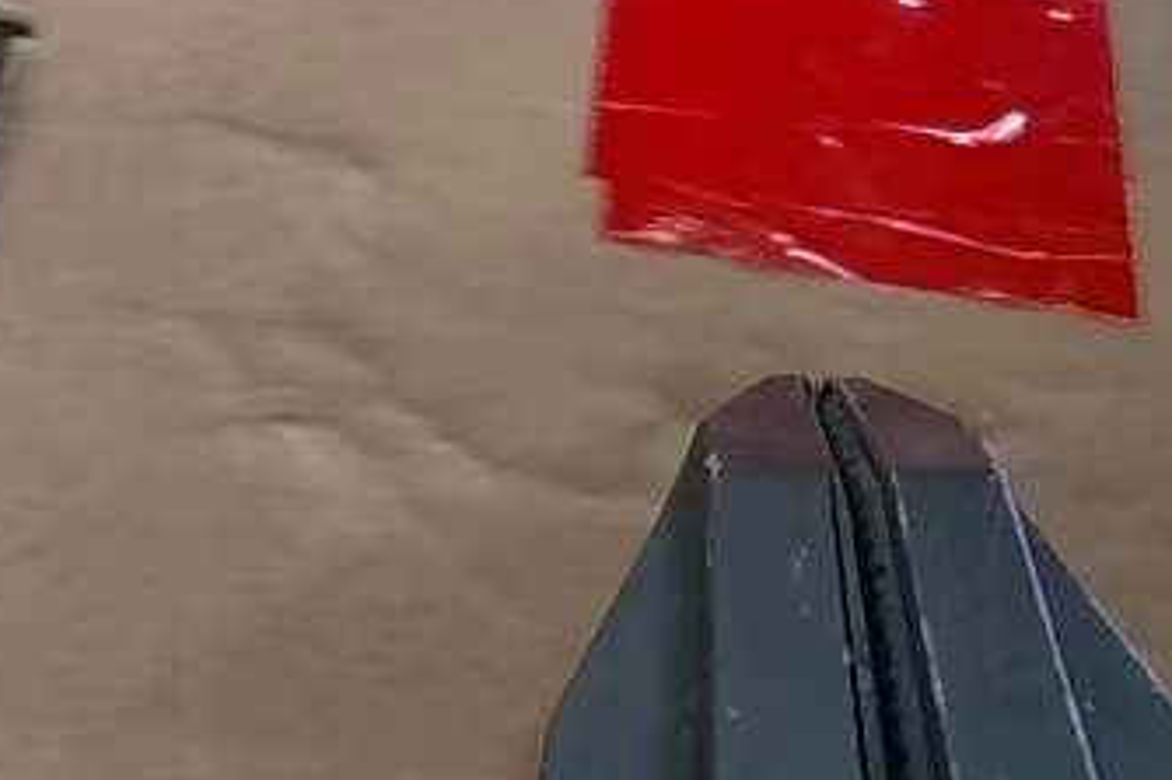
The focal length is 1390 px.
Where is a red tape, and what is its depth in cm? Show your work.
Location: (865, 82)
Opposite edges: (603, 42), (1118, 117)
Apparent size = √((1118 - 603)² + (117 - 42)²) = 520 px
Actual size ≈ 4.3 cm
Distance = focal length × actual size / apparent size = 1390 × 4.3 / 520 = 11.5 cm
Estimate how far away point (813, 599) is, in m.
0.068
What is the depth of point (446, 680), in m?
0.088
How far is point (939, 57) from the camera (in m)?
0.116
